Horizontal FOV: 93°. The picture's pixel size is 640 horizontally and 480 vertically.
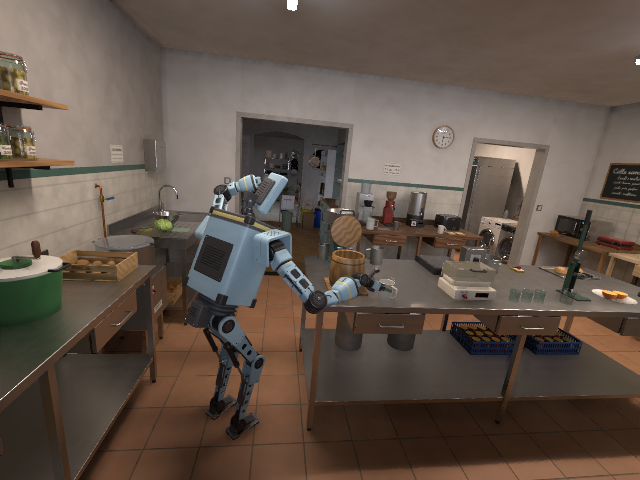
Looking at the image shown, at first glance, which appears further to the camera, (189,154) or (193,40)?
(189,154)

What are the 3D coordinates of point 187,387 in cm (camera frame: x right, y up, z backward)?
(-94.6, -105.4, -218.2)

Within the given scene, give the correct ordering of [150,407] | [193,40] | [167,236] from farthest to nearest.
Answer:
1. [193,40]
2. [167,236]
3. [150,407]

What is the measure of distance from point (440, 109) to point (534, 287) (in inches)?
109.41

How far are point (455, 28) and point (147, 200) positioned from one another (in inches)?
132.79

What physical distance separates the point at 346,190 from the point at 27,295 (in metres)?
3.450

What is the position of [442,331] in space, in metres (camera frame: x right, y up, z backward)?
(1.132, -0.845, -2.823)

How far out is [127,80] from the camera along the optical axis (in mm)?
2821

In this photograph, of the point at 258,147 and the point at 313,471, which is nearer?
the point at 313,471

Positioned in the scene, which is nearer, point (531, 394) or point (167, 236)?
point (531, 394)

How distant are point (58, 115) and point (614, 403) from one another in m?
4.543

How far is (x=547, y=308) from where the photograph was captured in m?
1.895

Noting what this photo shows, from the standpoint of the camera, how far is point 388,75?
12.542ft

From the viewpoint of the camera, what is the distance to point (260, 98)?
12.379 ft

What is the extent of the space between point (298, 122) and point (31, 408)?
3.528m

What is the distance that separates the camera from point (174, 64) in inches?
140.45

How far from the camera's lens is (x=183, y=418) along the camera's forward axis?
1.928 metres

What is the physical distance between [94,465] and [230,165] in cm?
316.5

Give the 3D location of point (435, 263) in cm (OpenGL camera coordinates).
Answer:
(90.5, -18.4, -239.4)

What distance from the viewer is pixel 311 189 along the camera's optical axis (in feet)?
26.156

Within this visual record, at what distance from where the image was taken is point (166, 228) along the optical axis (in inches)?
109.06

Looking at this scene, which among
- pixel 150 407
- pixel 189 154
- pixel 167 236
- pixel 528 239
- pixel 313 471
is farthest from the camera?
pixel 528 239

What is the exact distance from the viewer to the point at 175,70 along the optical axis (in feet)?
11.760
